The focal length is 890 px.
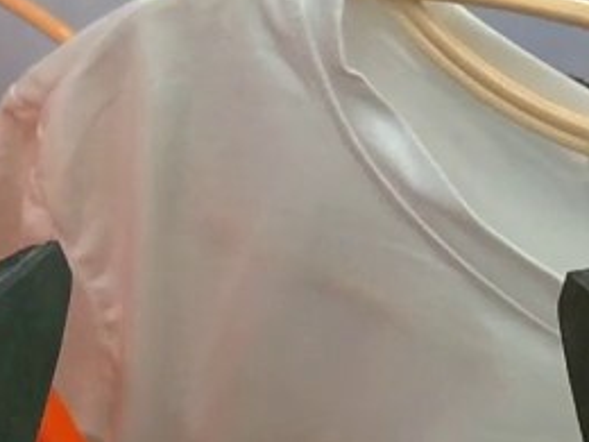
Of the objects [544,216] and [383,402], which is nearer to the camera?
[544,216]

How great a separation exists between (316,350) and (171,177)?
0.237 feet

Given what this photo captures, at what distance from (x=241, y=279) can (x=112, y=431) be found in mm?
87

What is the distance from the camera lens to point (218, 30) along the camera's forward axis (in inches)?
10.19

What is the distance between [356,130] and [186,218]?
0.244 feet

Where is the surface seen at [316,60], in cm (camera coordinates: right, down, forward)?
(0.6, -4.5, 24.3)

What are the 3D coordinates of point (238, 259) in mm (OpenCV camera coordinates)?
(-18, 12, 286)

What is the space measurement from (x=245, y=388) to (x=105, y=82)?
11.2 cm

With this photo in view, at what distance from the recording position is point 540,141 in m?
0.231

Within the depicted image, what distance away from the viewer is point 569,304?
0.146 metres

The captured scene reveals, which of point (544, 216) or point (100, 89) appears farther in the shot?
point (100, 89)

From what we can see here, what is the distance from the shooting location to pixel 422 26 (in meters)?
0.235

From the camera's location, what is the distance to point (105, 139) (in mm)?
295

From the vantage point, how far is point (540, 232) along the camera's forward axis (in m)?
0.235

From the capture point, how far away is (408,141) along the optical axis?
9.47 inches

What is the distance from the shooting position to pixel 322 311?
10.93 inches

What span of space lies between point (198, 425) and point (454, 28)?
169mm

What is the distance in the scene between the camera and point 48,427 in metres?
0.251

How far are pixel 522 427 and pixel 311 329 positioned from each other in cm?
7.0

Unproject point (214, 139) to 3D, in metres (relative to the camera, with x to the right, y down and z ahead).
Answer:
(-0.025, -0.026, 0.276)
